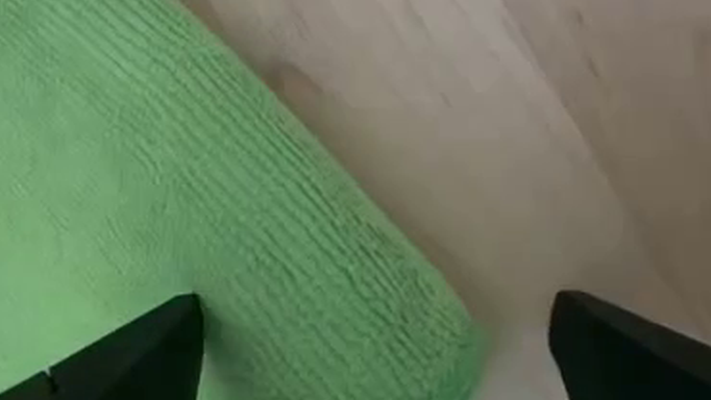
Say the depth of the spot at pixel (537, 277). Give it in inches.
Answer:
4.4 inches.
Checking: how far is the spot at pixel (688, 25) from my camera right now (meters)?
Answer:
0.096 meters.
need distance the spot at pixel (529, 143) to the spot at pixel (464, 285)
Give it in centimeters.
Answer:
2.9 centimeters.
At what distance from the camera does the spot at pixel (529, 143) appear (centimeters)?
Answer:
10.8 centimeters.
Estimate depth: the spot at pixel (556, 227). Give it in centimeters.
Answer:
10.9 centimeters.
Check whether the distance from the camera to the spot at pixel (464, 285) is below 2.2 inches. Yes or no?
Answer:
No.
